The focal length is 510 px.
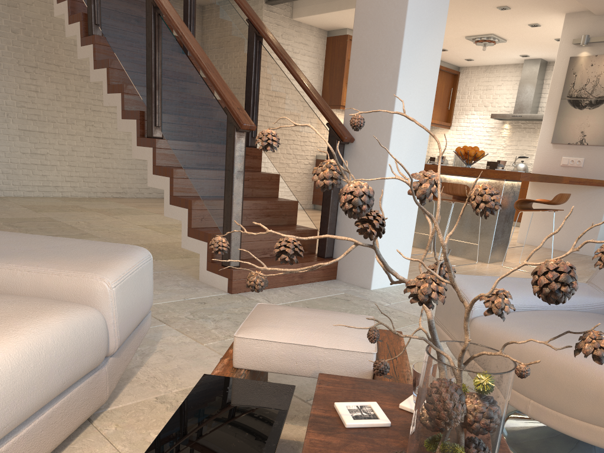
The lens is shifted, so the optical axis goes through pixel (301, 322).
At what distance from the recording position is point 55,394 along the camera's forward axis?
1.39m

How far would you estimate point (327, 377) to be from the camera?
126cm

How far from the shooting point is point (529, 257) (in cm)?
55

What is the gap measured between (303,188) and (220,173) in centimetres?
91

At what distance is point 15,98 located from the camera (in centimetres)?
689

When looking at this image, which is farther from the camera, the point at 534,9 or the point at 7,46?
the point at 7,46

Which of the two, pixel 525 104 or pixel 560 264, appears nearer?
pixel 560 264

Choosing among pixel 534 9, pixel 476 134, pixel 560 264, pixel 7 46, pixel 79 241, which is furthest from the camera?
pixel 476 134

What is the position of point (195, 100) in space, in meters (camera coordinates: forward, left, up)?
(3.38, 0.70, 1.46)

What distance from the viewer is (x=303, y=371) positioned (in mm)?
1445

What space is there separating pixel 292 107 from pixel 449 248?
2.47 meters

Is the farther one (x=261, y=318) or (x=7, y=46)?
(x=7, y=46)

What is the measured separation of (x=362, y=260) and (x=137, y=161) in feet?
19.2

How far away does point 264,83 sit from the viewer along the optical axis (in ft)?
13.7

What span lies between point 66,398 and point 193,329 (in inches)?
46.8

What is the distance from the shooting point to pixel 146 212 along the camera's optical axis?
6.86 meters

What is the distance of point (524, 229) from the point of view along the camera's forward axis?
7.04 metres

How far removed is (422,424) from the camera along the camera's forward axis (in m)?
0.69

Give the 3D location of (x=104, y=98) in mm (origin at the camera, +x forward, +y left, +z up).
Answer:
(4226, 1626, 1837)

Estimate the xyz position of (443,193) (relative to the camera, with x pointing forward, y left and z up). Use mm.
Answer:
(5540, -1522, 1385)

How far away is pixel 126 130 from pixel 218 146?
3.92 feet

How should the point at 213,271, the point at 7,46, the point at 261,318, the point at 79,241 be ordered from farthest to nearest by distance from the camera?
the point at 7,46 > the point at 213,271 > the point at 79,241 > the point at 261,318

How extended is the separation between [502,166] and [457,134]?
5.90m
